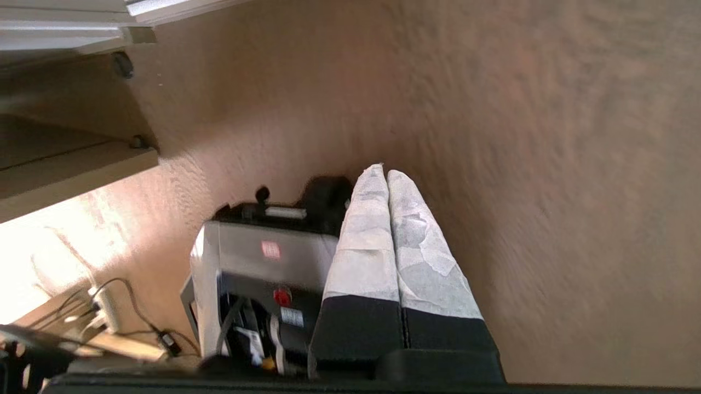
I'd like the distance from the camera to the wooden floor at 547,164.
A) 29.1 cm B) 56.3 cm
B
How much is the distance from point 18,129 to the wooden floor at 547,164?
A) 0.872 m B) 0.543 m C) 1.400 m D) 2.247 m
C
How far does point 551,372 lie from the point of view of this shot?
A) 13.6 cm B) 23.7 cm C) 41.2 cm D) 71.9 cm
D
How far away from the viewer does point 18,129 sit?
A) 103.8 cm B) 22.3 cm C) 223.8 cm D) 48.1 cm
A
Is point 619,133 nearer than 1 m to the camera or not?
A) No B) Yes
B
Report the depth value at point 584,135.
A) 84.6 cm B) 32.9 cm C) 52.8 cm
C
